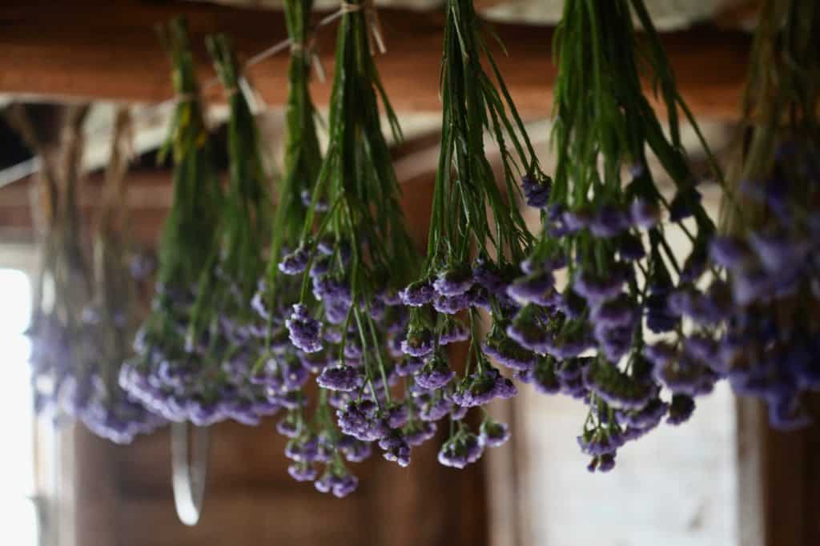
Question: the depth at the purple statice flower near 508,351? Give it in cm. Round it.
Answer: 110cm

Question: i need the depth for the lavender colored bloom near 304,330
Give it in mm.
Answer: 1200mm

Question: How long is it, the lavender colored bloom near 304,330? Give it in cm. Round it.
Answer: 4cm

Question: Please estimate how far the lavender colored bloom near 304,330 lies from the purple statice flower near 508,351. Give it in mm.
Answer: 182mm

